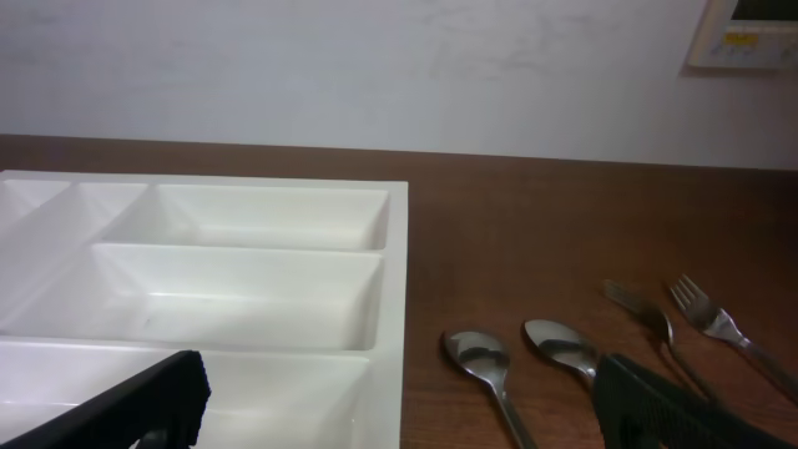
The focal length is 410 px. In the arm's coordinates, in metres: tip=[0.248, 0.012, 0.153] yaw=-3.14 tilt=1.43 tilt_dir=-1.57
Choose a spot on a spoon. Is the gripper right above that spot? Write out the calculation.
Spoon: at (557, 341)
Going straight down, the gripper lands: below the image
Offset right in the image ≈ 0.131 m
Offset up in the image ≈ 0.157 m
Image right, in the arm's axes = (cos(yaw), sin(yaw)) = (cos(-3.14), sin(-3.14)) = (-1.000, -0.002)
Image up, in the arm's axes = (-sin(yaw), cos(yaw)) = (0.002, -1.000)
Move = offset right × image right + offset up × image up = 0.131 × (-1.000, -0.002) + 0.157 × (0.002, -1.000) = (-0.131, -0.157) m
Goal = tip + move = (0.248, 0.012) + (-0.131, -0.157) = (0.117, -0.145) m
Distance to move = √((-0.131)² + (-0.157)²) = 0.204 m
Lined up (within 0.02 m)? 0.204 ≥ 0.02, so no
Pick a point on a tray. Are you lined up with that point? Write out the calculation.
Tray: at (242, 268)
Going straight down, the gripper lands: below the image
Offset right in the image ≈ -0.125 m
Offset up in the image ≈ 0.200 m
Image right, in the arm's axes = (cos(yaw), sin(yaw)) = (cos(-3.14), sin(-3.14)) = (-1.000, -0.002)
Image up, in the arm's axes = (-sin(yaw), cos(yaw)) = (0.002, -1.000)
Move = offset right × image right + offset up × image up = -0.125 × (-1.000, -0.002) + 0.200 × (0.002, -1.000) = (0.125, -0.200) m
Goal = tip + move = (0.248, 0.012) + (0.125, -0.200) = (0.373, -0.188) m
Distance to move = √(0.125² + (-0.200)²) = 0.236 m
Lined up (within 0.02 m)? 0.236 ≥ 0.02, so no
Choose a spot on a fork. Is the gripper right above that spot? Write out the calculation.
Fork: at (711, 319)
Going straight down, the gripper lands: below the image
Offset right in the image ≈ 0.265 m
Offset up in the image ≈ 0.178 m
Image right, in the arm's axes = (cos(yaw), sin(yaw)) = (cos(-3.14), sin(-3.14)) = (-1.000, -0.002)
Image up, in the arm's axes = (-sin(yaw), cos(yaw)) = (0.002, -1.000)
Move = offset right × image right + offset up × image up = 0.265 × (-1.000, -0.002) + 0.178 × (0.002, -1.000) = (-0.265, -0.179) m
Goal = tip + move = (0.248, 0.012) + (-0.265, -0.179) = (-0.017, -0.167) m
Distance to move = √((-0.265)² + (-0.179)²) = 0.320 m
Lined up (within 0.02 m)? 0.320 ≥ 0.02, so no
